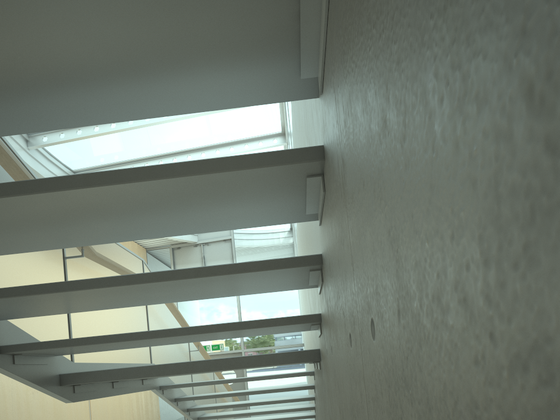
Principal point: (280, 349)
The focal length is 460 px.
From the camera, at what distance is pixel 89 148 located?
881cm

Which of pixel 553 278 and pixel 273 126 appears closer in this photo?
pixel 553 278

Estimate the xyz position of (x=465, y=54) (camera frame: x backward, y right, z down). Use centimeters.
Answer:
(-25, 10, -16)

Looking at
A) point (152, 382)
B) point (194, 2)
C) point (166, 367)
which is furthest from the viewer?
point (152, 382)

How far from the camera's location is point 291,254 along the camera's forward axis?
47.8 feet

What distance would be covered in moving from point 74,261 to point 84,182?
2.07 m

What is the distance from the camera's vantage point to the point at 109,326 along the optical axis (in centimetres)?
353

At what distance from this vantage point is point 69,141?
7.97m

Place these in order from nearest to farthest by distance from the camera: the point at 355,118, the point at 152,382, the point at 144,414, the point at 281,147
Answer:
1. the point at 355,118
2. the point at 152,382
3. the point at 281,147
4. the point at 144,414

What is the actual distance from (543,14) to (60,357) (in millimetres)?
2904

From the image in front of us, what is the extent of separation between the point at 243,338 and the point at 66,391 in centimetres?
1181

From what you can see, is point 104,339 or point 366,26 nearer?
point 366,26

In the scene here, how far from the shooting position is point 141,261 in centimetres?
442

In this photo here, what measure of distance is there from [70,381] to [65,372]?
12 cm

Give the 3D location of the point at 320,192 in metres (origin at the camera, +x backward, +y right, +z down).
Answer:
(-1.32, 0.12, -0.45)

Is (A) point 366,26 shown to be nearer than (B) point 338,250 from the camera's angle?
Yes

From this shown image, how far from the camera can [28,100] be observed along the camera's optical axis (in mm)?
1056

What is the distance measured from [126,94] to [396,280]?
36.0 inches

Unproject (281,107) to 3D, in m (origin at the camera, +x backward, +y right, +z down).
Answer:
(-8.45, 0.02, -4.39)

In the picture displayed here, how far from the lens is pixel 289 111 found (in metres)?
5.56

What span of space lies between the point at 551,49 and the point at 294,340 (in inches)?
563

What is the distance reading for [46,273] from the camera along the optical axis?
8.85ft

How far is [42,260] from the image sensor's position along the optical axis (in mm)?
2676
